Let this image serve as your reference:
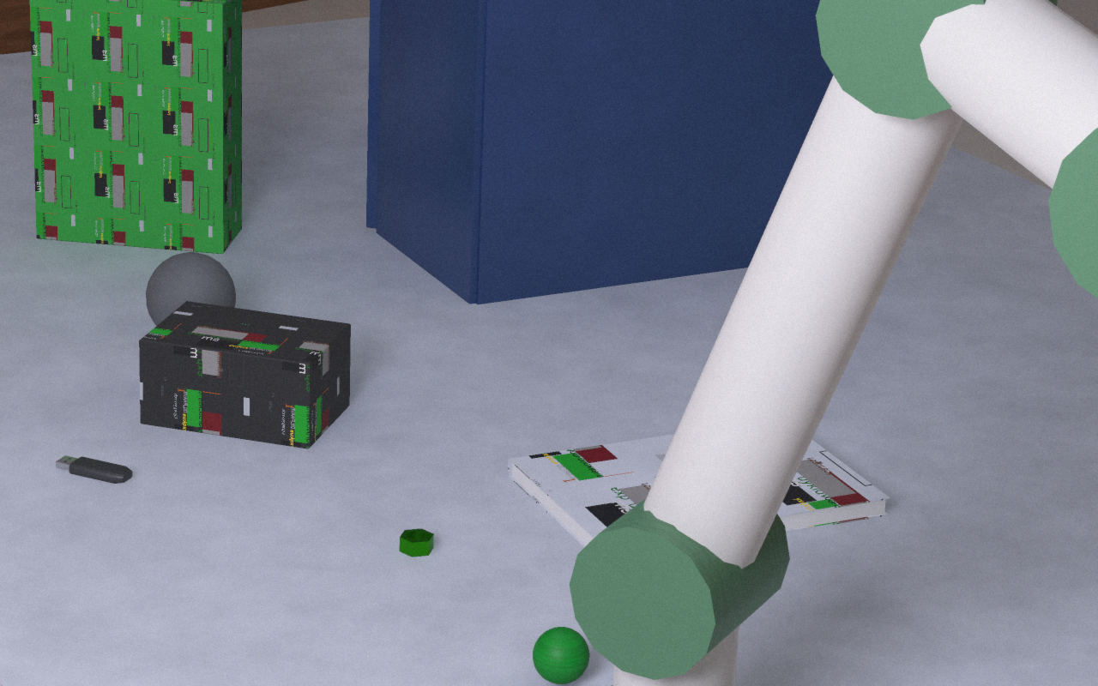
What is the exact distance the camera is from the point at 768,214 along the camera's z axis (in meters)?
2.27

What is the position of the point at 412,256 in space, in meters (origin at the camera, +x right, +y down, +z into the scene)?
(-0.111, -0.070, 2.261)

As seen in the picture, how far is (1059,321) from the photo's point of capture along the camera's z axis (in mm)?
2187

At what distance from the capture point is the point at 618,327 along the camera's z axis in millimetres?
2138

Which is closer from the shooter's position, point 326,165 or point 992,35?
point 992,35

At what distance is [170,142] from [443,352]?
32.2cm

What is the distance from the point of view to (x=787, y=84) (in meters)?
2.23

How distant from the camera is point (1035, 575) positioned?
1.75m

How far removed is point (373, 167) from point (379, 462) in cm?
48.7

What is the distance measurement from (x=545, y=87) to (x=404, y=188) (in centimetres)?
18.4

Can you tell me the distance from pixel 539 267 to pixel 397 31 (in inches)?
8.89

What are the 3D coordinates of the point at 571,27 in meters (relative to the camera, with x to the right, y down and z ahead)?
(0.017, -0.241, 2.125)

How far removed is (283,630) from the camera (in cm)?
164.3

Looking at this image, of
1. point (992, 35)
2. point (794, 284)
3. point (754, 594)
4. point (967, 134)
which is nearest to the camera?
point (992, 35)

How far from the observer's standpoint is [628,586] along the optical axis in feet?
4.64

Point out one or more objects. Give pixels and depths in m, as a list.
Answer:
- plug [95, 469]: 1.831 m
- ball [188, 285]: 2.034 m

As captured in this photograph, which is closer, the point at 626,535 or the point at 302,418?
the point at 626,535

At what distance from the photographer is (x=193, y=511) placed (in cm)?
179.4
